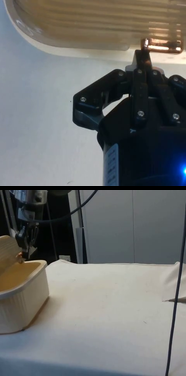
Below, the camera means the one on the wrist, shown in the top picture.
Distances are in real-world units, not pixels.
(1) The spot at 55,154 is how far from the spot at 35,125? Round it.
Solution: 3 inches.
(2) Is the spot at 35,125 less than 30 inches from the camera?
Solution: Yes.
(3) Who is nearer to the camera, the spot at 56,162 or the spot at 7,67?
Solution: The spot at 7,67.
